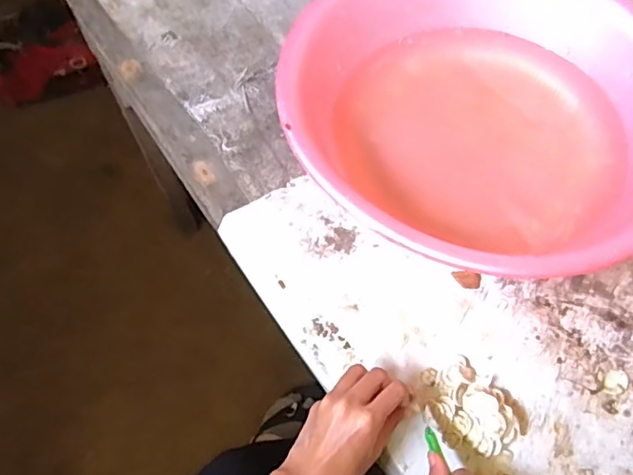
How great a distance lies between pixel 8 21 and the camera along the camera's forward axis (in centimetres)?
161.8

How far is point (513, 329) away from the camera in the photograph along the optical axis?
52.1 centimetres

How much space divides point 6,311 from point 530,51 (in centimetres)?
114.7

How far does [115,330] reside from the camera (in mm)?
1228

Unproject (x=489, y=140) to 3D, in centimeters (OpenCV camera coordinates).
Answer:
(20.5, -11.5, 63.0)

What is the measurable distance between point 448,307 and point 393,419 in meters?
0.13

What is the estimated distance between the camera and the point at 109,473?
105.6 centimetres

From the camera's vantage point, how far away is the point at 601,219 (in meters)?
0.55

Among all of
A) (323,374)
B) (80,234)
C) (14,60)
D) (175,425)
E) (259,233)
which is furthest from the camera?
(14,60)

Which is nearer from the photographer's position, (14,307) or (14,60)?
(14,307)

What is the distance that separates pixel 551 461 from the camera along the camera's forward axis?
1.502ft

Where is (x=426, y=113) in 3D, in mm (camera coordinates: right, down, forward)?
(132, -148, 644)

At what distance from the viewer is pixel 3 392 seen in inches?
44.96

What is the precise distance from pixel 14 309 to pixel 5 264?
10.7 cm

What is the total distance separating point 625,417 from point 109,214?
1.18 m

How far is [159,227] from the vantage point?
51.11 inches

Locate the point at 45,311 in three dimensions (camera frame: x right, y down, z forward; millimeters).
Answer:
(-567, 157, 1255)

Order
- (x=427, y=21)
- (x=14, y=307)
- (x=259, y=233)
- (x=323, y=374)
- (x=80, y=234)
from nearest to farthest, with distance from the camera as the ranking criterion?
(x=323, y=374) < (x=259, y=233) < (x=427, y=21) < (x=14, y=307) < (x=80, y=234)

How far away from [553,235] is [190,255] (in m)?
0.88

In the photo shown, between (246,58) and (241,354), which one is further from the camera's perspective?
(241,354)

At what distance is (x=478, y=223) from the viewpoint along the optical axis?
0.57 metres

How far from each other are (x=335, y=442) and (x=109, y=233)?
3.395 feet
